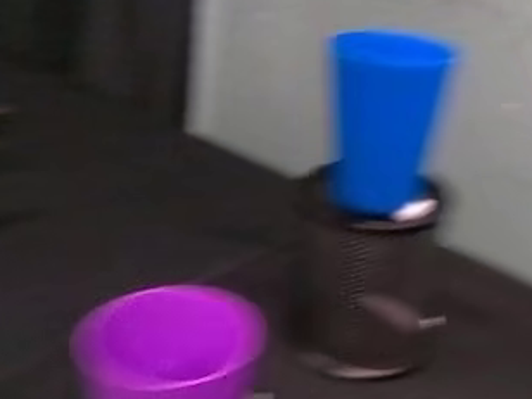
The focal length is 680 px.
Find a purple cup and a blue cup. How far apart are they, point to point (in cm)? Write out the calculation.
Purple cup: pixel (166, 354), depth ≈ 30.4 cm
Blue cup: pixel (389, 71), depth ≈ 30.9 cm
Difference across the image ≈ 16.2 cm
Depth difference = 30.9 − 30.4 = 0.5 cm
Straight-line distance = √(difference across the image² + depth difference²) = √(16.2² + 0.5²) = 16.2 cm
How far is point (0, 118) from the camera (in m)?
0.42
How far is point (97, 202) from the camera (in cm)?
53.5
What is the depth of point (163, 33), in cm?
99.7
